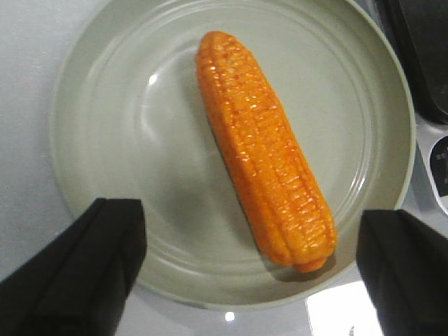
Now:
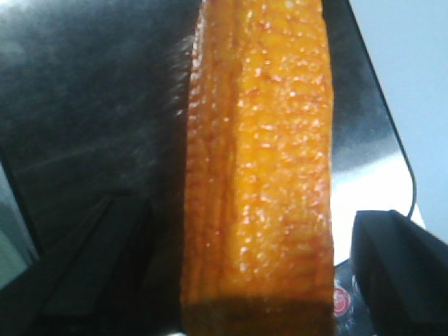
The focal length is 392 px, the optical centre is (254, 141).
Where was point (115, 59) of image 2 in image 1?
out of view
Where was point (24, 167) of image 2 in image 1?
[404, 6]
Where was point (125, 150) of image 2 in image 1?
[447, 8]
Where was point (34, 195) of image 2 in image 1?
[407, 20]
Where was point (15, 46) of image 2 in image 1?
out of view
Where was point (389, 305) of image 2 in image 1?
on the gripper
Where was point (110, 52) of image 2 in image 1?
out of view
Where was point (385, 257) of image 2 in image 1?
on the gripper
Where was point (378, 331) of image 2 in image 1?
on the gripper
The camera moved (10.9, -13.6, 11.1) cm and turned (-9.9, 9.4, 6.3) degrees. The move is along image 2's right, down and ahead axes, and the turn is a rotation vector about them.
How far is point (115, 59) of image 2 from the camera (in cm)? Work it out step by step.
Match in image 1: out of view, so can't triangulate
Depth by eye ≈ 13.0 cm
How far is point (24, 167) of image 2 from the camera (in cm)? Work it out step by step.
Match in image 1: (404, 6)
Lens distortion: small
With the camera's turn undone = (404, 6) rotated by (9.9, -9.4, -6.3) degrees = (323, -80)
Parallax in x = 323 − 24 = 299 px
Pixels from centre = 323 − 254 = 69 px
Depth = (focal length × move right − pixels from centre × move ahead) / parallax = (392 × 10.9 − 69 × 11.1) / 299 = (4272.8 − 765.9) / 299 = 3506.9 / 299 = 11.7 cm
